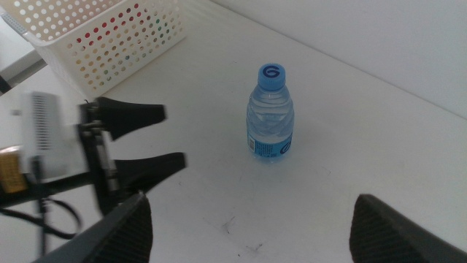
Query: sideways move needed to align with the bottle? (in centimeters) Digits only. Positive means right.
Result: 4.1
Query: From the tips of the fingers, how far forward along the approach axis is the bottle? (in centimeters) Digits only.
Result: 30.7
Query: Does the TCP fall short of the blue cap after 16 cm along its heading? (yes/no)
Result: yes
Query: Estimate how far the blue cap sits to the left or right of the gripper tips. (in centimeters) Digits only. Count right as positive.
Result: 4.0
